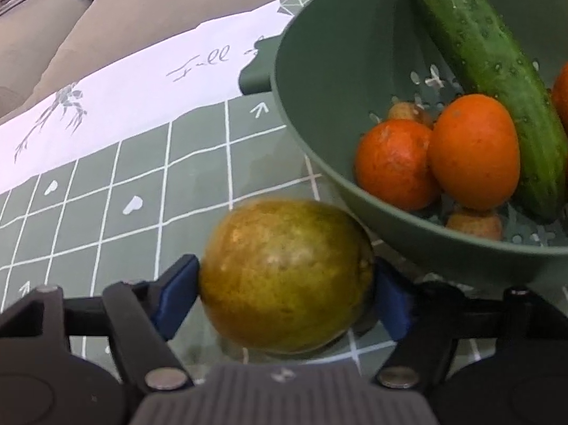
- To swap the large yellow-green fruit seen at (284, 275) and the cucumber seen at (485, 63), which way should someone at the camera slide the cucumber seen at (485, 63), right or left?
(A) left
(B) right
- (A) left
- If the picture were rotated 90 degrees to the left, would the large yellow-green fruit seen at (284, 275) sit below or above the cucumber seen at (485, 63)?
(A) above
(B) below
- (B) below
